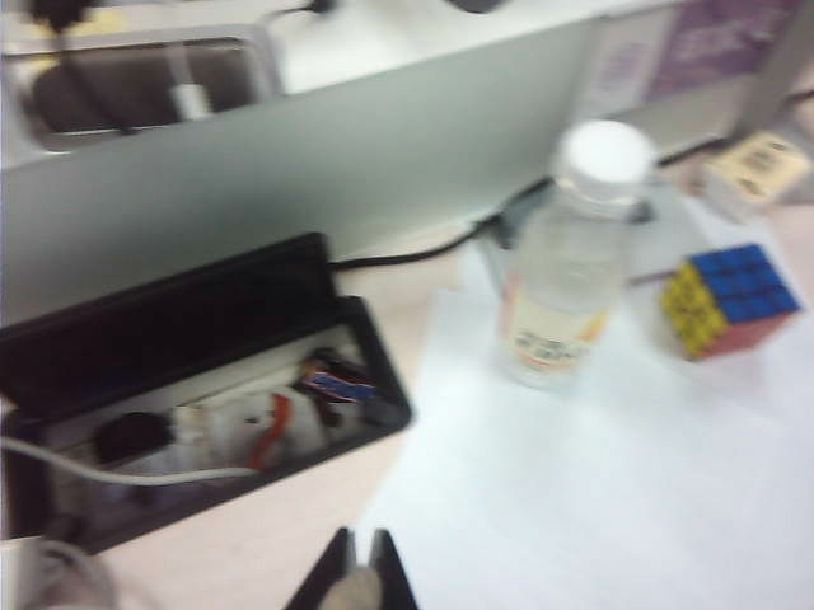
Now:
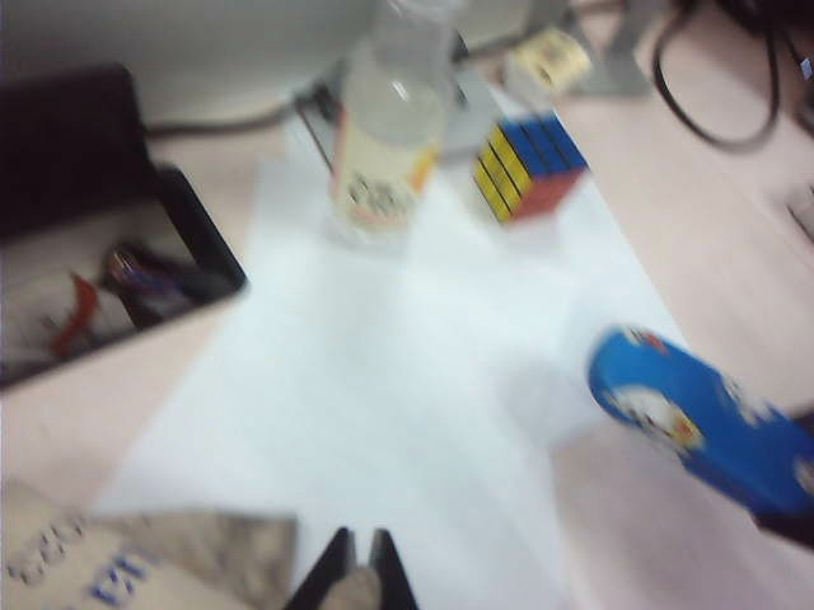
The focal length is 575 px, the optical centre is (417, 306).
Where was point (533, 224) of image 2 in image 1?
[728, 359]
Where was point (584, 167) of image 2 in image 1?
[795, 309]
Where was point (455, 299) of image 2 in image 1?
[629, 446]
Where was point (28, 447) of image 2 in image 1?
[225, 562]
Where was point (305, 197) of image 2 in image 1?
[478, 325]
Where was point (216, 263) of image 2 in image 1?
[391, 393]
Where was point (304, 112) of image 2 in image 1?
[481, 240]
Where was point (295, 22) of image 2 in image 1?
[480, 162]
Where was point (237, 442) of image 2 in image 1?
hidden
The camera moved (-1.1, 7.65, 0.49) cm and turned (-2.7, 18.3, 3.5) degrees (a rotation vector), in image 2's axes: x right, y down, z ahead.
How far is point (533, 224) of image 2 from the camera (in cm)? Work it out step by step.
Same point in image 1: (728, 359)
Lens distortion: small
Corrected for the turn = (728, 359) rotated by (2.7, -18.3, -3.5) degrees = (521, 316)
Parallax in y = 316 - 224 = 92 px
Pixels from centre = 316 - 306 = 10 px
Depth = (focal length · move down - pixels from centre · move ahead) / parallax = (575 · 7.65 - 10 · 0.49) / 92 = (4398.75 - 4.9) / 92 = 4393.85 / 92 = 47.8 cm
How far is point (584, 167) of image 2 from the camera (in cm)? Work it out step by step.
Same point in image 1: (795, 309)
Lens distortion: small
Corrected for the turn = (795, 309) rotated by (2.7, -18.3, -3.5) degrees = (571, 268)
Parallax in y = 268 - 167 = 101 px
Pixels from centre = 268 - 306 = -38 px
Depth = (focal length · move down - pixels from centre · move ahead) / parallax = (575 · 7.65 - (-38) · 0.49) / 101 = (4398.75 - (-18.62)) / 101 = 4417.37 / 101 = 43.7 cm
